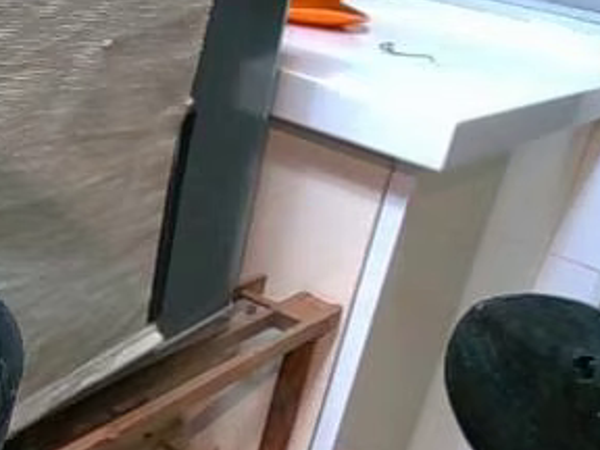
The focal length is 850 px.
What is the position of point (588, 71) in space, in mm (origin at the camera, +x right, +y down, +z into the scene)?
(310, -166, 974)

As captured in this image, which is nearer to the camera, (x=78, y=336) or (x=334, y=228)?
(x=78, y=336)

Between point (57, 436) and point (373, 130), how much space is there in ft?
1.004

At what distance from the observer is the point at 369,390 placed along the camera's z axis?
2.338 feet

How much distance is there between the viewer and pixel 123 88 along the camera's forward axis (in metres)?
0.374

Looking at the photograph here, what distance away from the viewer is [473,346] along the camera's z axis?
3.98 inches

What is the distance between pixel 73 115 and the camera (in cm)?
35.0

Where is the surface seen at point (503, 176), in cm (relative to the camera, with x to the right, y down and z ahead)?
(18.1, -4.4, 79.6)

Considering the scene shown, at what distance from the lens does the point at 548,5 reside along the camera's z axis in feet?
3.463

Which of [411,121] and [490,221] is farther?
[490,221]

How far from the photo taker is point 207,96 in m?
0.444

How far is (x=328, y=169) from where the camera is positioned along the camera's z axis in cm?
64.0

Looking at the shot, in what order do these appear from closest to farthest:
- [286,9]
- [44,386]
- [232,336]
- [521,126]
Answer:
[44,386] < [286,9] < [232,336] < [521,126]

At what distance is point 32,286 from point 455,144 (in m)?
0.325

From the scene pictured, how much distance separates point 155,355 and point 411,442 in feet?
1.582

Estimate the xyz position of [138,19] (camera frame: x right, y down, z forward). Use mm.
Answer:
(-72, -91, 366)

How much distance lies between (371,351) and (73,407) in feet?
0.954

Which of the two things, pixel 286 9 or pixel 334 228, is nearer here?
pixel 286 9

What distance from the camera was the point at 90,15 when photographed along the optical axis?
0.339m

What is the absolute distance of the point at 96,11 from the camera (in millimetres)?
342

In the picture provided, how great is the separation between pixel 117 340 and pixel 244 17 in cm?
18.7

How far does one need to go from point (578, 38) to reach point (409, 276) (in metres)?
0.493

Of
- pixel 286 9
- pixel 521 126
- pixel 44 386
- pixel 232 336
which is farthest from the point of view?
pixel 521 126
